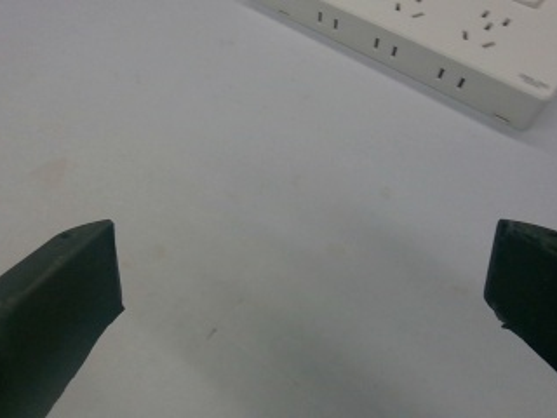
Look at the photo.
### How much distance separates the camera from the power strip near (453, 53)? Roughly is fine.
Its depth is about 21 cm.

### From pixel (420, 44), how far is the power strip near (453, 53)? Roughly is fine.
Around 2 cm.

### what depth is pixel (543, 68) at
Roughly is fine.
Estimated at 20 cm.

